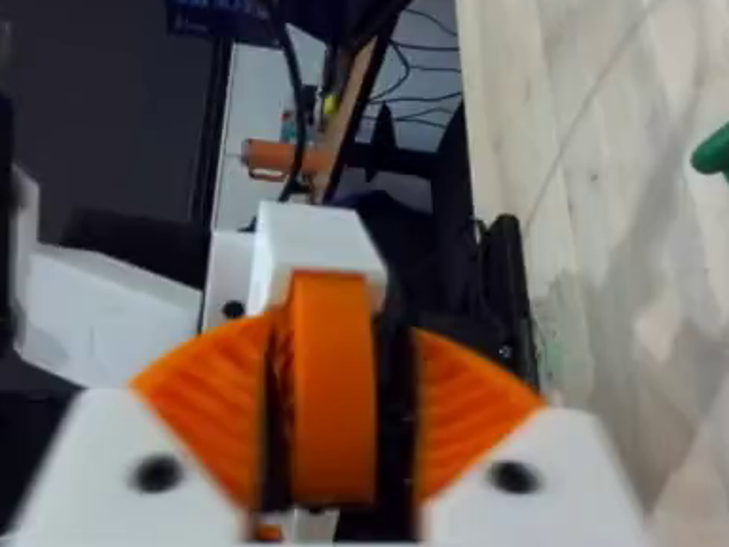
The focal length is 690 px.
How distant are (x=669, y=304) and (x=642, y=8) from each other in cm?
15.6

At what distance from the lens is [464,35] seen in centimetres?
63.2

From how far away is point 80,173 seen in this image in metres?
2.315

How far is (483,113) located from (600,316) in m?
0.250

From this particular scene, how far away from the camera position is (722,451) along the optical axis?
269 mm

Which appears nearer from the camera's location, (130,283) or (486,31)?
(130,283)

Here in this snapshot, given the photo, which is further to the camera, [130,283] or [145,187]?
[145,187]

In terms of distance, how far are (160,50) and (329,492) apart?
8.482 feet

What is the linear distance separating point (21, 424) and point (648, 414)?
5.825 feet

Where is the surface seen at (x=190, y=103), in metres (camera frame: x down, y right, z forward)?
(-0.612, -0.627, 2.468)

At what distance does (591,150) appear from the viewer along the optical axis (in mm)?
391

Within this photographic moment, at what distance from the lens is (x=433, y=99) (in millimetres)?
2705

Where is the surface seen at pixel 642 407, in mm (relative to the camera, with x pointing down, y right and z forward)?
(60, 123, 319)

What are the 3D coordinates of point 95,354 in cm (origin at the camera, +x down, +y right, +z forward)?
(3.3, -11.1, 28.1)

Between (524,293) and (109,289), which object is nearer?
(109,289)

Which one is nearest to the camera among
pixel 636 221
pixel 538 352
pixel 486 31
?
pixel 636 221

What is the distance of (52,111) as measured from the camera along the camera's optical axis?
7.665 feet

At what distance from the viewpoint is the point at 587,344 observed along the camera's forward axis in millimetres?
370

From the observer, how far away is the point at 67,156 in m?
2.315

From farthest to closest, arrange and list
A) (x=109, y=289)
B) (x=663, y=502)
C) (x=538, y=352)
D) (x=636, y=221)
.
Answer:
(x=538, y=352) → (x=636, y=221) → (x=663, y=502) → (x=109, y=289)

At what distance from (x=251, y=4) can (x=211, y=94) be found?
2.260 ft

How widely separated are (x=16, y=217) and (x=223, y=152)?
2.287 metres

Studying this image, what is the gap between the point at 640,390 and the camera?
1.056 feet
